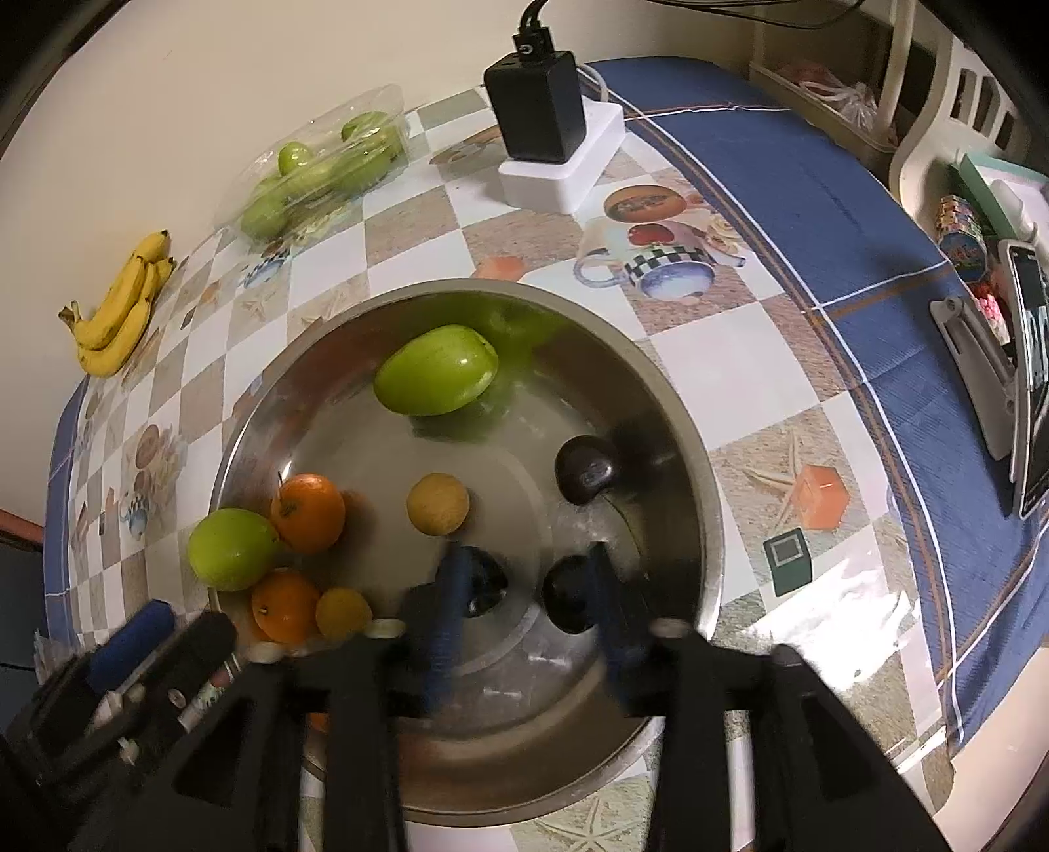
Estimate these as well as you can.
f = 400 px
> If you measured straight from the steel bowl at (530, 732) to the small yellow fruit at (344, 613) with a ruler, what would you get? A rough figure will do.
9 cm
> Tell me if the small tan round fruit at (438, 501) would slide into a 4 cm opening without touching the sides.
yes
